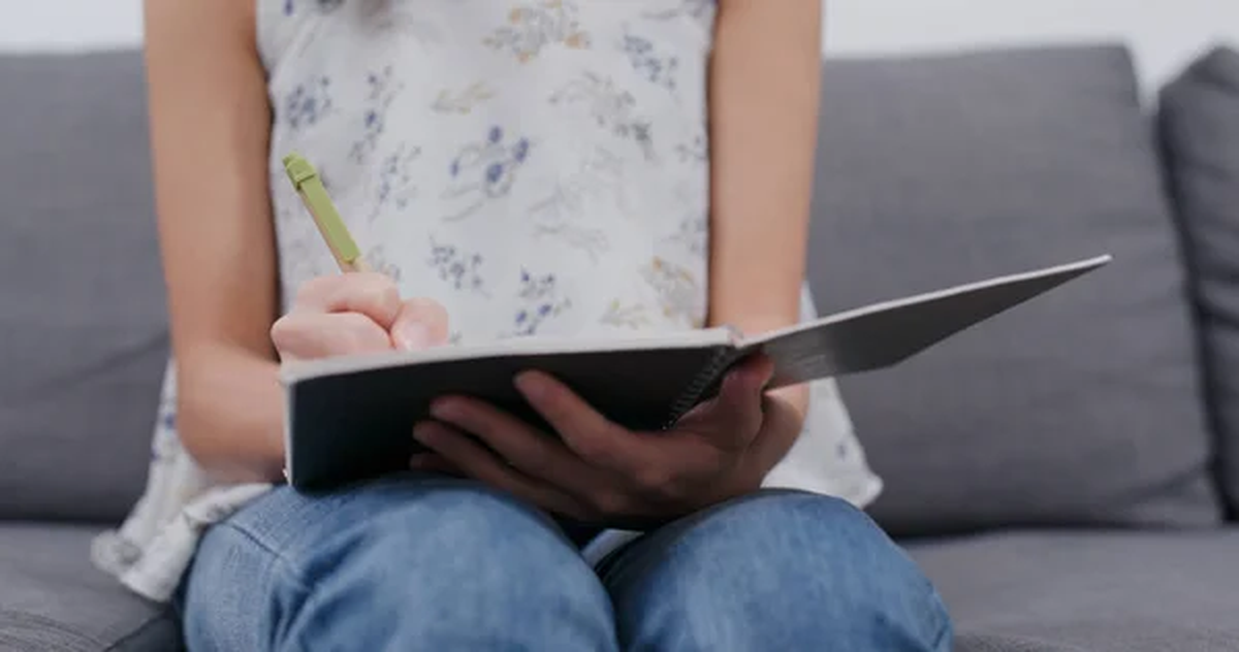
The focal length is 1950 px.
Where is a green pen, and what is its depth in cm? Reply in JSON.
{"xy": [325, 215], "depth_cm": 94.8}
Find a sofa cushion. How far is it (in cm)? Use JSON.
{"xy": [1045, 355], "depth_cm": 153.1}
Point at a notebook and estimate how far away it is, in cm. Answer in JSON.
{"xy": [610, 374], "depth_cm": 86.7}
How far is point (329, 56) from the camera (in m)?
1.19
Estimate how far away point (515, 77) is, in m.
1.19
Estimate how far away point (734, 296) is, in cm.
118.1
